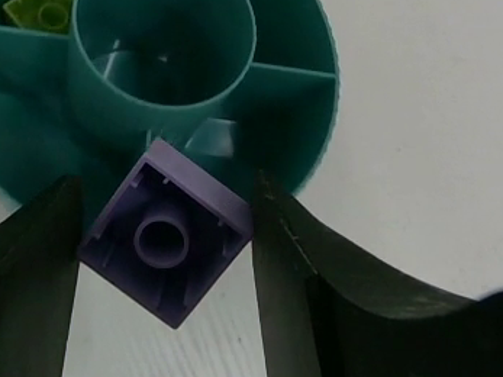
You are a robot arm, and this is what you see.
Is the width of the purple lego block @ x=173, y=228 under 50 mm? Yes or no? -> yes
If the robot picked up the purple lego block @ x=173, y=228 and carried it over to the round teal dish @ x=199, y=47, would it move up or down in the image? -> up
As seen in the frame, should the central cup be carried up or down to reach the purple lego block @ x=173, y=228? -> down
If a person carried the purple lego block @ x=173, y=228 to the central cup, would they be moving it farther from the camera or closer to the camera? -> farther
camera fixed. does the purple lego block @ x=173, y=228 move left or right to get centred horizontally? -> right
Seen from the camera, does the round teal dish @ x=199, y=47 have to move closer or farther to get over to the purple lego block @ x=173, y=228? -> closer
